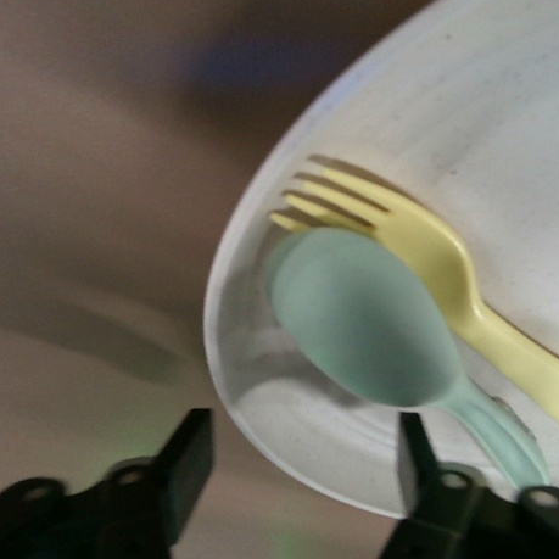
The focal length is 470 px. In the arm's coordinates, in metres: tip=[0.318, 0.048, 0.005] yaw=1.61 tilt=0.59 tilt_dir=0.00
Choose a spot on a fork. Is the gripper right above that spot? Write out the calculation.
Fork: at (350, 199)
Spot straight below the gripper: (304, 450)
Gap right in the picture ~ 0.016 m
Gap up in the picture ~ 0.097 m
Picture right, in the arm's axes = (cos(yaw), sin(yaw)) = (cos(1.61), sin(1.61)) = (-0.039, 0.999)
Picture up, in the arm's axes = (-sin(yaw), cos(yaw)) = (-0.999, -0.039)
Move = gap right * picture right + gap up * picture up = 0.016 * (-0.039, 0.999) + 0.097 * (-0.999, -0.039) = (-0.098, 0.012) m
Target = tip + move = (0.318, 0.048) + (-0.098, 0.012) = (0.220, 0.060) m
Distance to move = sqrt((-0.098)**2 + 0.012**2) = 0.099 m
Lined up (within 0.02 m)? 0.099 >= 0.02, so no
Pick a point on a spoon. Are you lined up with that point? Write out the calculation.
Spoon: at (363, 318)
Spot straight below the gripper: (304, 450)
Gap right in the picture ~ 0.019 m
Gap up in the picture ~ 0.071 m
Picture right, in the arm's axes = (cos(yaw), sin(yaw)) = (cos(1.61), sin(1.61)) = (-0.039, 0.999)
Picture up, in the arm's axes = (-sin(yaw), cos(yaw)) = (-0.999, -0.039)
Move = gap right * picture right + gap up * picture up = 0.019 * (-0.039, 0.999) + 0.071 * (-0.999, -0.039) = (-0.072, 0.016) m
Target = tip + move = (0.318, 0.048) + (-0.072, 0.016) = (0.246, 0.064) m
Distance to move = sqrt((-0.072)**2 + 0.016**2) = 0.074 m
Lined up (within 0.02 m)? 0.074 >= 0.02, so no
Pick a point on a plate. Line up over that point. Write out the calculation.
Plate: at (542, 107)
Spot straight below the gripper: (304, 450)
Gap right in the picture ~ 0.056 m
Gap up in the picture ~ 0.116 m
Picture right, in the arm's axes = (cos(yaw), sin(yaw)) = (cos(1.61), sin(1.61)) = (-0.039, 0.999)
Picture up, in the arm's axes = (-sin(yaw), cos(yaw)) = (-0.999, -0.039)
Move = gap right * picture right + gap up * picture up = 0.056 * (-0.039, 0.999) + 0.116 * (-0.999, -0.039) = (-0.118, 0.051) m
Target = tip + move = (0.318, 0.048) + (-0.118, 0.051) = (0.200, 0.099) m
Distance to move = sqrt((-0.118)**2 + 0.051**2) = 0.129 m
Already lined up (within 0.02 m)? 0.129 >= 0.02, so no
